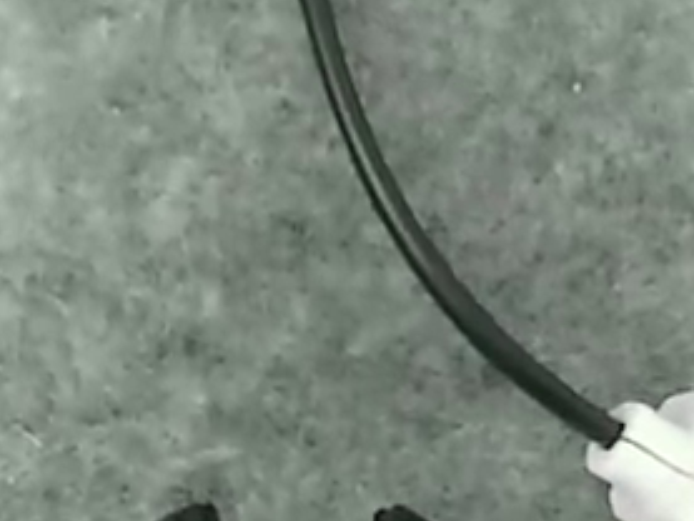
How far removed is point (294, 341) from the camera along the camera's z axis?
0.476ft

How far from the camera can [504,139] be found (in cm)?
15.0

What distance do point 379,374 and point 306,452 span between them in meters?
0.014

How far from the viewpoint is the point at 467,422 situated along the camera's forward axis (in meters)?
0.147

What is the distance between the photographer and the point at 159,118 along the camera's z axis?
0.145 m

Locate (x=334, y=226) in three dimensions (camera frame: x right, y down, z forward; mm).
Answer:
(-2, -4, 146)

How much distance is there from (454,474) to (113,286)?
0.050 metres

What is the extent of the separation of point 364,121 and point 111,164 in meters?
0.033

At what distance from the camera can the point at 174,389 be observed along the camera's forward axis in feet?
0.469

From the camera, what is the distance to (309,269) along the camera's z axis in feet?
0.478

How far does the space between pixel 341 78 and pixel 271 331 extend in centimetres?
3.3

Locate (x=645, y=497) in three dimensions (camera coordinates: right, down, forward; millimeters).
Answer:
(34, 27, 129)

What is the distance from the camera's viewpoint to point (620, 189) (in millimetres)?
151

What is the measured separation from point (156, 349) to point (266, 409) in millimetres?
16

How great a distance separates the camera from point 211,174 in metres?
0.145

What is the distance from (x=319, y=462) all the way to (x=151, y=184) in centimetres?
4.2

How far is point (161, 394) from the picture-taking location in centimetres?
14.3

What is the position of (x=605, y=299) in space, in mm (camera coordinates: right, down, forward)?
(34, 5, 150)
